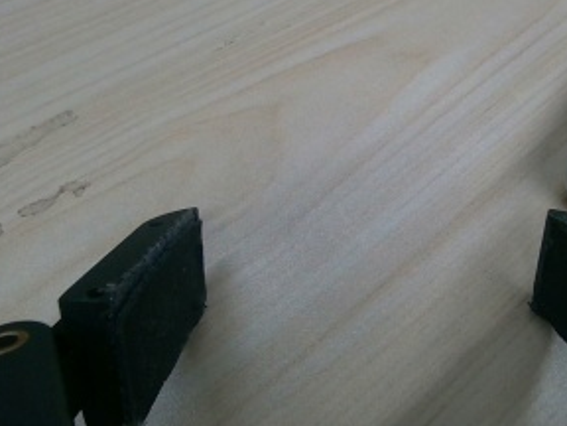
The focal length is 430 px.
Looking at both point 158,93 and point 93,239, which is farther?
point 158,93

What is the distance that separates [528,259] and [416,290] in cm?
3.1

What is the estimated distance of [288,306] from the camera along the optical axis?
10.5cm

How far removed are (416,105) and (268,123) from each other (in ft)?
0.151

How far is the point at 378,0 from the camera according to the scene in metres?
0.152

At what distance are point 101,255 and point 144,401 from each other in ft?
0.179

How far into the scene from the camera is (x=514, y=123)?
12.2 cm

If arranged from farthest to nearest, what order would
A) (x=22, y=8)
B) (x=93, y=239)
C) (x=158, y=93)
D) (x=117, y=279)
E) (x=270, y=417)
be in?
(x=22, y=8), (x=158, y=93), (x=93, y=239), (x=270, y=417), (x=117, y=279)

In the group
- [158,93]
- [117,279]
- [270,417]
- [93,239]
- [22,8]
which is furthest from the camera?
[22,8]

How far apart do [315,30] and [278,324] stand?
10.1cm

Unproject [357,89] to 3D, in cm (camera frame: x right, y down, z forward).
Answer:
(2.4, -3.9, 13.4)

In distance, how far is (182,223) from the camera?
0.278 ft

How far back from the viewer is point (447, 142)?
0.397ft

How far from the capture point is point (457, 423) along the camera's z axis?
0.292 ft

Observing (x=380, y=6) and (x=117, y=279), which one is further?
(x=380, y=6)

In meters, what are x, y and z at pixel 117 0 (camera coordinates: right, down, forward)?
(-0.061, -0.079, 0.163)

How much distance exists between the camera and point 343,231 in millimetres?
112

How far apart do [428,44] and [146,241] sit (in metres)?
0.115

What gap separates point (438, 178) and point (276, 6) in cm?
8.9

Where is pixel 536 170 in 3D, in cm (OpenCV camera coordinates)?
(7.2, -1.2, 11.4)

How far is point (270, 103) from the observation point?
134 mm

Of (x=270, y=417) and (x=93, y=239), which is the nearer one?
(x=270, y=417)

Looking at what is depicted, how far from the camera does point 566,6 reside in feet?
0.468
